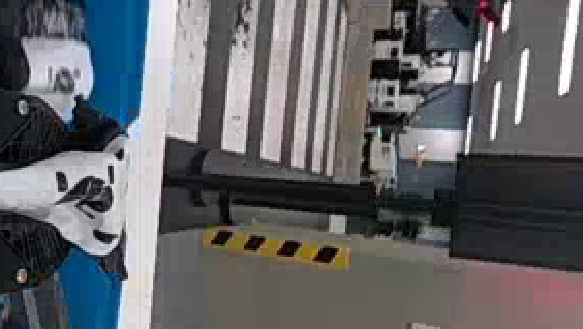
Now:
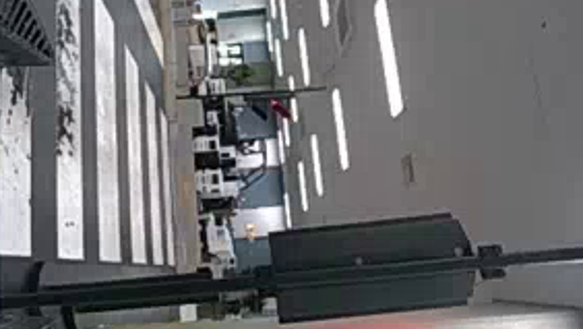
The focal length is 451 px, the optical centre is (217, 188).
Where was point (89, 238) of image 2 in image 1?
[253, 135]
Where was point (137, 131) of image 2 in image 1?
[314, 28]
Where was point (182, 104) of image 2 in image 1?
[368, 2]
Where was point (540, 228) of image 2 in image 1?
out of view
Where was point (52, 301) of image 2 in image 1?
[212, 186]
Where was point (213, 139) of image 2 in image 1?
[397, 46]
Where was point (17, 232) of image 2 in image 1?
[187, 118]
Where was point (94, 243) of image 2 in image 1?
[256, 140]
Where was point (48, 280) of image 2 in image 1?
[210, 168]
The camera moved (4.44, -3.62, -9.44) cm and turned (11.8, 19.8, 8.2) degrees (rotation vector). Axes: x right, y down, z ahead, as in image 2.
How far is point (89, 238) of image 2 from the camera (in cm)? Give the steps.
Same point in image 1: (253, 135)
Lens distortion: small
Corrected for the turn = (253, 135) rotated by (-11.8, -19.8, -8.2) degrees = (93, 235)
Disparity in x = 93 − 89 = 4 px, too small to triangulate
Depth ≈ 318.5 cm
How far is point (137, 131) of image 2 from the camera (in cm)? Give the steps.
Same point in image 1: (314, 28)
Lens distortion: small
Corrected for the turn = (314, 28) rotated by (-11.8, -19.8, -8.2) degrees = (139, 127)
Disparity in y = 127 − 131 = -4 px, too small to triangulate
Depth ≈ 496.6 cm
